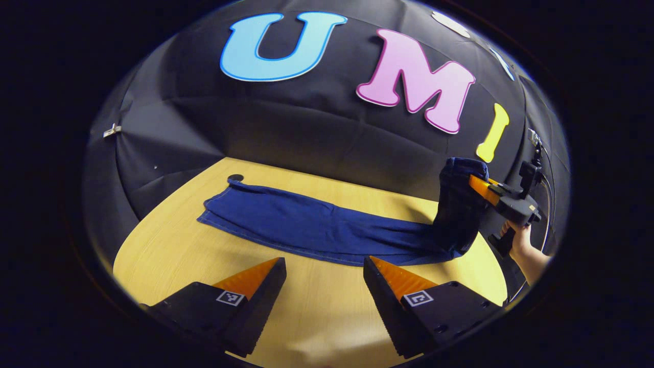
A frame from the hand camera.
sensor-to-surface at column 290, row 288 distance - 21.7 cm.
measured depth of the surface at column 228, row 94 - 34.5 cm.
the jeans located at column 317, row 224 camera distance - 37.7 cm.
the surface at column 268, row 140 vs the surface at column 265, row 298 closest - The surface at column 265, row 298.
